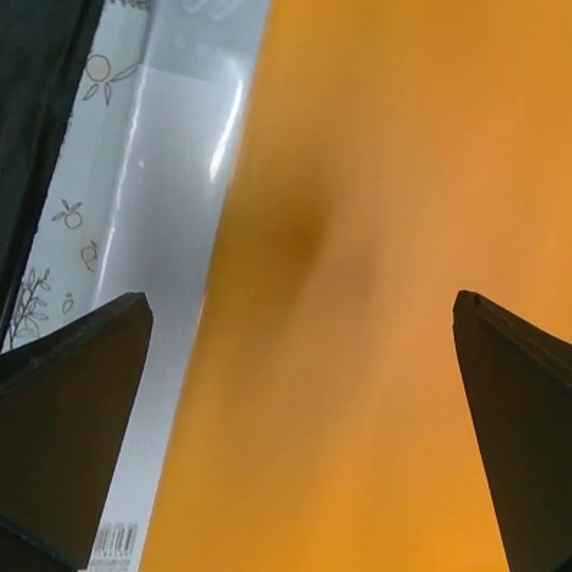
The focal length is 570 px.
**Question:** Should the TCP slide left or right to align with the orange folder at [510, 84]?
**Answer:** Right, judging by the image.

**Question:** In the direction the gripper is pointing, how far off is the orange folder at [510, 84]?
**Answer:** 0.090 m from the fingertips.

